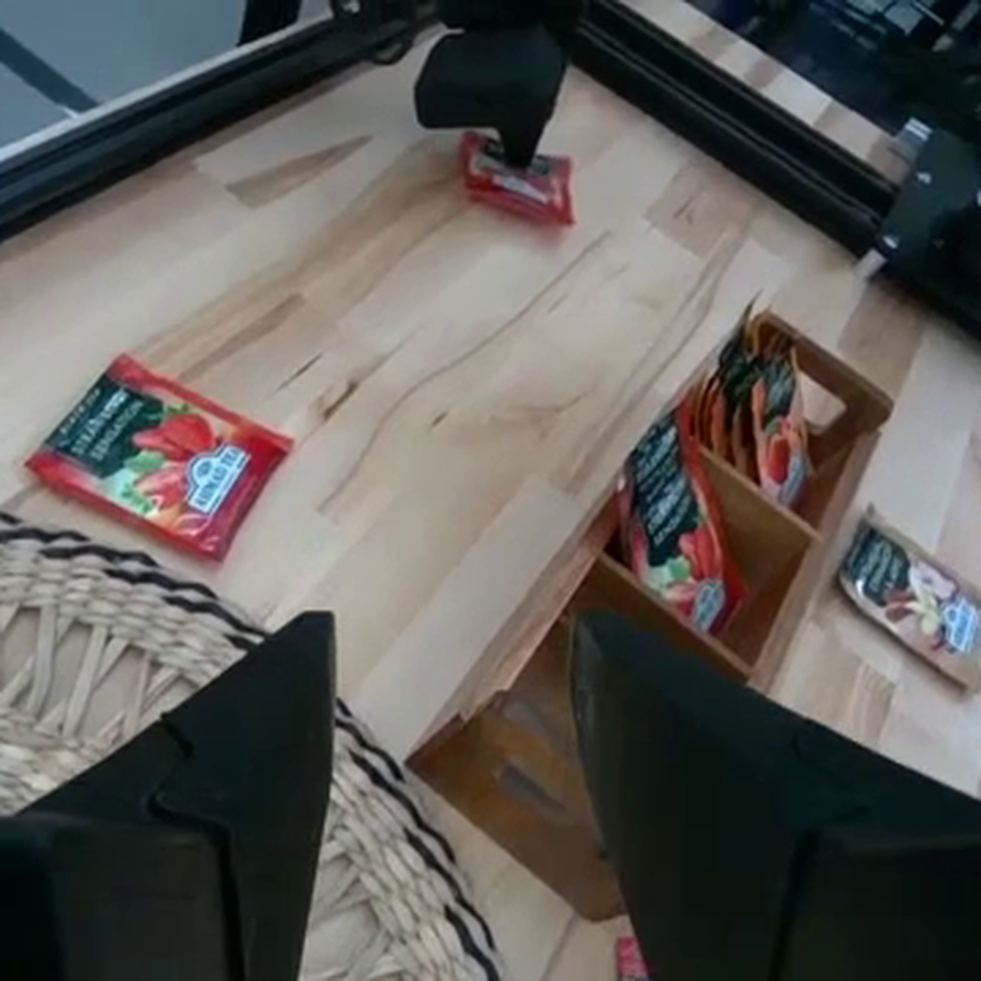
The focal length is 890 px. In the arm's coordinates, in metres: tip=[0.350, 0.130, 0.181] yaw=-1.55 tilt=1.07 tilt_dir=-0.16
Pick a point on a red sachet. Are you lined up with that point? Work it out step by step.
Red sachet: pixel (151, 453)
Where the gripper would land if it went straight down: (219, 964)
Error right in the picture ≈ -0.047 m
Error up in the picture ≈ 0.162 m
Picture right, in the arm's axes = (cos(yaw), sin(yaw)) = (cos(-1.55), sin(-1.55)) = (0.021, -1.000)
Picture up, in the arm's axes = (-sin(yaw), cos(yaw)) = (1.000, 0.021)
Move = error right * picture right + error up * picture up = -0.047 * (0.021, -1.000) + 0.162 * (1.000, 0.021) = (0.161, 0.050) m
Goal = tip + move = (0.350, 0.130) + (0.161, 0.050) = (0.511, 0.180) m
Distance to move = sqrt(0.161^2 + 0.050^2) = 0.169 m
Lined up (within 0.02 m)? 0.169 >= 0.02, so no
